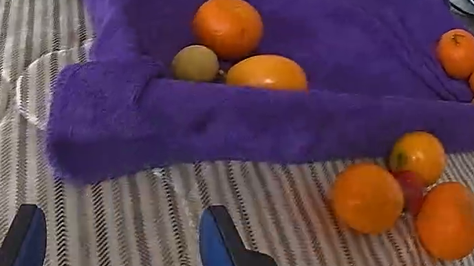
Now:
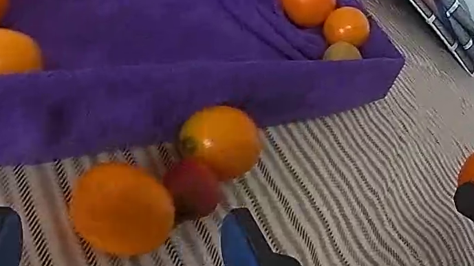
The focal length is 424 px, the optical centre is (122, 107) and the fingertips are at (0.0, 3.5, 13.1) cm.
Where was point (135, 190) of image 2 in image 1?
[383, 184]
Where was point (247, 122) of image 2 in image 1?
[438, 145]
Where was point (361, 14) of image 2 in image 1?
out of view
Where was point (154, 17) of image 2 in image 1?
[351, 59]
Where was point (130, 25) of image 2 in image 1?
[337, 63]
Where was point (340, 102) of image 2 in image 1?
out of view
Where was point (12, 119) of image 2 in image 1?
[290, 126]
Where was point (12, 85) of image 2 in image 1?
[301, 98]
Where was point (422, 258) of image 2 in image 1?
out of view
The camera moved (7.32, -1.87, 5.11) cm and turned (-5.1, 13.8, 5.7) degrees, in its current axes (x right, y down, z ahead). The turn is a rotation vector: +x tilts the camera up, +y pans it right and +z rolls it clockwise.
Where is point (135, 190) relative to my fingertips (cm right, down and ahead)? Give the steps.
Match in image 1: (383, 184)
Lens distortion: too large to triangulate
Depth by eye ≈ 13.8 cm
Right of the camera = (x - centre x) · depth / focal length = (135 - 122) · 13.8 / 424 = 0.4 cm
Down from the camera = (y - centre y) · depth / focal length = (190 - 107) · 13.8 / 424 = 2.7 cm
Offset = (right, down, depth) - fingertips = (0.4, 2.7, 13.8) - (0.0, 3.5, 13.1) = (0.4, -0.8, 0.7) cm
Would the fingertips close on that exact spot? maybe
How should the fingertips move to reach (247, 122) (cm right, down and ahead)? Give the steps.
Match in image 1: (438, 145)
Lens distortion: too large to triangulate
Depth by eye ≈ 16.9 cm
Right of the camera = (x - centre x) · depth / focal length = (247 - 122) · 16.9 / 424 = 5.0 cm
Down from the camera = (y - centre y) · depth / focal length = (122 - 107) · 16.9 / 424 = 0.6 cm
Offset = (right, down, depth) - fingertips = (5.0, 0.6, 16.9) - (0.0, 3.5, 13.1) = (5.0, -2.9, 3.8) cm
Would the fingertips close on that exact spot? no
